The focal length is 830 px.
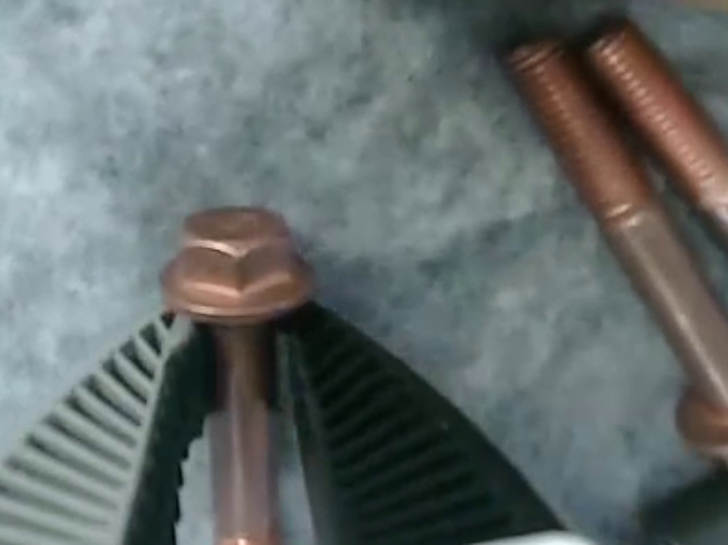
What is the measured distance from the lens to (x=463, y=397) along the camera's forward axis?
140mm

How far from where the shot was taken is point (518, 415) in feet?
0.462

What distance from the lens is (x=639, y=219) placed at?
0.128 meters

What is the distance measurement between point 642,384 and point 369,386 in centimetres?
5.8

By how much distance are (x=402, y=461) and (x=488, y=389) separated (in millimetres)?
48

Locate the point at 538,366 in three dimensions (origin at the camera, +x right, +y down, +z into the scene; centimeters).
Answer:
(2.9, 1.5, 14.0)

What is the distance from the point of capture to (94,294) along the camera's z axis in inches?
5.08

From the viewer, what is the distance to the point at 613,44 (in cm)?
12.3

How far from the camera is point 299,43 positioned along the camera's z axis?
0.407 feet

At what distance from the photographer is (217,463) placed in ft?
0.418

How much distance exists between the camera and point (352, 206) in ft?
0.428

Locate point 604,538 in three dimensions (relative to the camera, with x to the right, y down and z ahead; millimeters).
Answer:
(41, 45, 147)

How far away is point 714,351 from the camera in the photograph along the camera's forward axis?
13.3 centimetres

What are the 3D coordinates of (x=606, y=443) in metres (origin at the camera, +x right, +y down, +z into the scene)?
(0.040, 0.028, 0.144)

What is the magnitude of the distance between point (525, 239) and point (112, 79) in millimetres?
69

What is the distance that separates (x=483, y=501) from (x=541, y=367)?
2.13 inches

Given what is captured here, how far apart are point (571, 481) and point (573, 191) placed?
4.9 centimetres

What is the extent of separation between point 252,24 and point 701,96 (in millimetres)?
71
